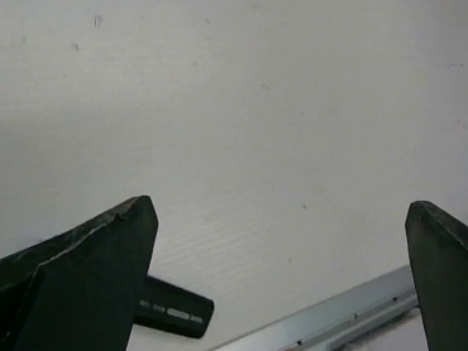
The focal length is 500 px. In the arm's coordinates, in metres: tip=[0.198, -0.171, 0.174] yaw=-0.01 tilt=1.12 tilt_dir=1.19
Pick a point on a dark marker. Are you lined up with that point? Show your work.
Dark marker: pixel (171, 308)
Spot straight below the gripper: (122, 208)
Offset right in the picture: about 0.026 m
Offset up in the picture: about -0.056 m
Picture right, in the arm's axes = (cos(yaw), sin(yaw)) = (cos(-0.01), sin(-0.01)) = (1.000, -0.010)
Picture up, in the arm's axes = (-sin(yaw), cos(yaw)) = (0.010, 1.000)
Move = offset right * picture right + offset up * picture up = 0.026 * (1.000, -0.010) + (-0.056) * (0.010, 1.000) = (0.025, -0.056) m
Target = tip + move = (0.198, -0.171) + (0.025, -0.056) = (0.223, -0.227) m
Distance to move = sqrt(0.025^2 + (-0.056)^2) = 0.061 m
Lined up (within 0.02 m)? 0.061 >= 0.02, so no
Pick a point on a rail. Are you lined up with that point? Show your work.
Rail: pixel (319, 320)
Spot straight below the gripper: (122, 208)
Offset right in the picture: about 0.142 m
Offset up in the picture: about -0.079 m
Picture right, in the arm's axes = (cos(yaw), sin(yaw)) = (cos(-0.01), sin(-0.01)) = (1.000, -0.010)
Picture up, in the arm's axes = (-sin(yaw), cos(yaw)) = (0.010, 1.000)
Move = offset right * picture right + offset up * picture up = 0.142 * (1.000, -0.010) + (-0.079) * (0.010, 1.000) = (0.141, -0.080) m
Target = tip + move = (0.198, -0.171) + (0.141, -0.080) = (0.339, -0.251) m
Distance to move = sqrt(0.141^2 + (-0.080)^2) = 0.162 m
Lined up (within 0.02 m)? 0.162 >= 0.02, so no
